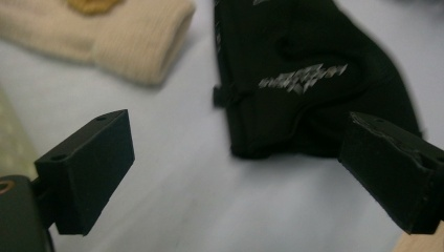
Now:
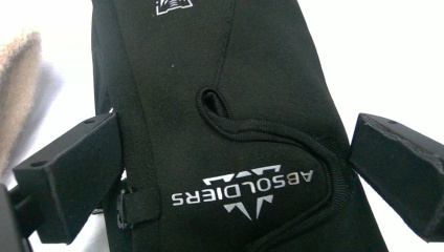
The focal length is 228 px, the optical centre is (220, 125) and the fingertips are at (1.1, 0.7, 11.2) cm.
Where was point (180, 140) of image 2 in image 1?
[266, 69]
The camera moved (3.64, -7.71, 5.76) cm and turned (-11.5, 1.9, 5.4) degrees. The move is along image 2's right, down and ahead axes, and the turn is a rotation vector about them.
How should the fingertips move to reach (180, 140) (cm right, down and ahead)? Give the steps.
In image 1: (266, 69)
Lens distortion: small
Without the rotation = (266, 69) rotated by (11.5, -1.9, -5.4) degrees = (253, 14)
Disparity in y = 14 − 140 = -126 px
Pixels from centre = 14 − 125 = -111 px
Depth = (focal length × move down − pixels from centre × move ahead) ÷ disparity = (228 × (-7.71) − (-111) × 5.76) ÷ (-126) = (-1757.88 − (-639.36)) ÷ (-126) = -1118.52 ÷ (-126) = 8.9 cm
Right of the camera = (x − centre x) × depth ÷ focal length = (180 − 220) × 8.9 ÷ 228 = -1.6 cm
Down from the camera = (y − centre y) × depth ÷ focal length = (140 − 125) × 8.9 ÷ 228 = 0.6 cm
Offset = (right, down, depth) − fingertips = (-1.6, 0.6, 8.9) − (1.1, 0.7, 11.2) = (-2.7, -0.1, -2.3) cm
Between the fingers? maybe
